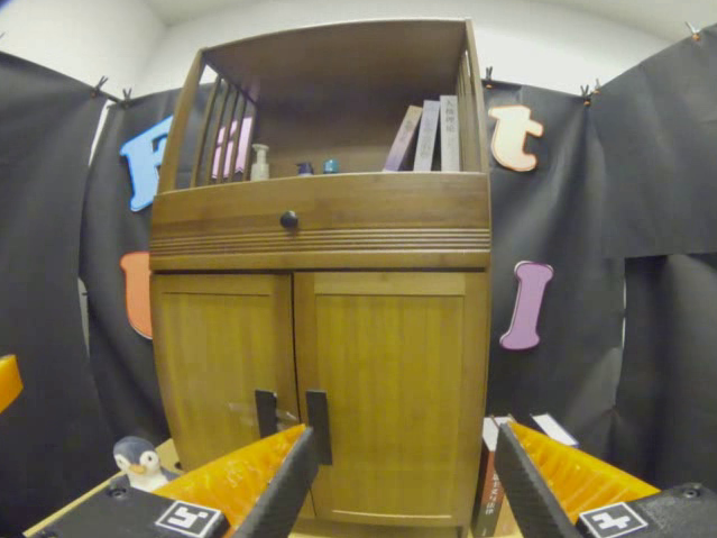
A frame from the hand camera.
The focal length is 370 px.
Prompt: Which is at less depth: pixel column 385, row 272 or pixel column 141, row 252? Return JSON.
Response: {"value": "pixel column 385, row 272"}

Prompt: camera to pixel column 242, row 172 longer than camera to pixel column 200, row 300? Return JSON.
Response: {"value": true}

Prompt: Give the depth of pixel column 475, row 286 relative to the camera. [m] No need to be exact. Return JSON.
Response: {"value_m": 0.48}

Prompt: Next: depth of pixel column 416, row 413 minus depth of pixel column 586, row 516. [m] No need to be exact. Return JSON.
Response: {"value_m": 0.43}

Prompt: What distance separates pixel column 242, row 172 from pixel column 200, row 300? [m] No need to be exact. Return JSON.
Response: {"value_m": 0.52}

